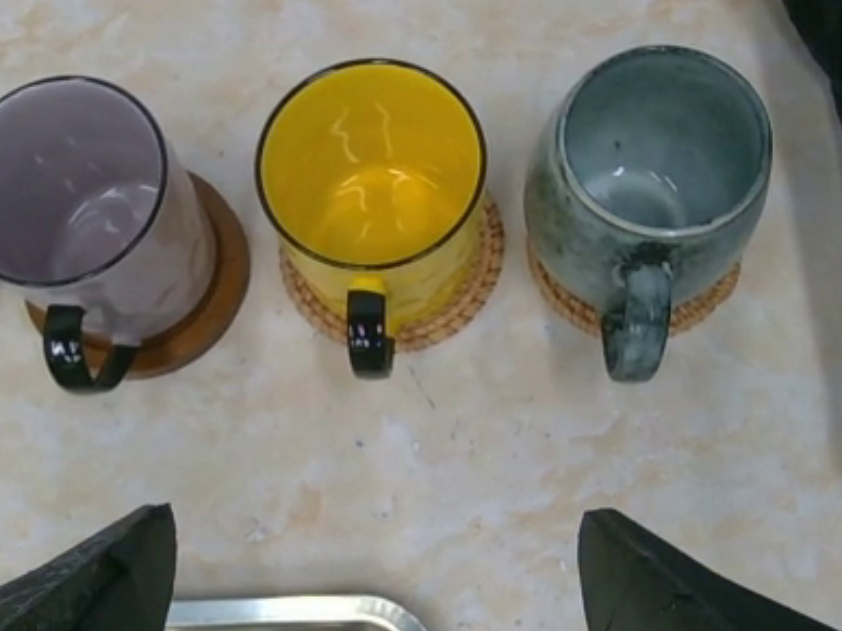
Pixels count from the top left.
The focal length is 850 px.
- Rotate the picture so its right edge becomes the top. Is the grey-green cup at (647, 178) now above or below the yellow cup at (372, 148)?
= above
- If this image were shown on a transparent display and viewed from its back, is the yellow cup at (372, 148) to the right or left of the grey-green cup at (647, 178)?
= right
